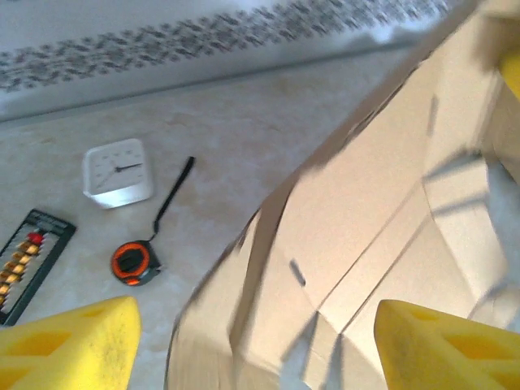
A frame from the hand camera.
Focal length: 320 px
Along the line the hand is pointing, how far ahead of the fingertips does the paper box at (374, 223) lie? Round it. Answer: Approx. 15 centimetres.
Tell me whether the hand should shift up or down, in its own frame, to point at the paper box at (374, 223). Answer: Down.
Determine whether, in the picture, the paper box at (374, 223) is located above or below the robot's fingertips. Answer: Above.
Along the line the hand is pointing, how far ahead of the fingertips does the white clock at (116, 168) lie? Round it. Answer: Approx. 36 centimetres.
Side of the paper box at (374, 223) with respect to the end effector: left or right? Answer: Right.
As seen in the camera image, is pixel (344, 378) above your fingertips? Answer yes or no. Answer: No.
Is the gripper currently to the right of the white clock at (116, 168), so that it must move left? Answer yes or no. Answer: Yes.
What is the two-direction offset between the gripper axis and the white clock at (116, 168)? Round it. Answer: Left: 20 centimetres / down: 9 centimetres.
